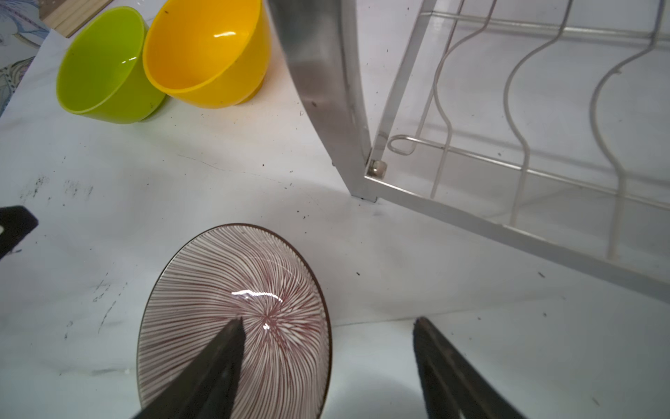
[request] By how much, and which way, is the pink-striped bowl near (235, 308) off to the side of the gripper? No need to be exact.
[reply] Left: 6 cm.
[request] Estimate depth: the pink-striped bowl near (235, 308). No need to be exact.
[reply] 17 cm.
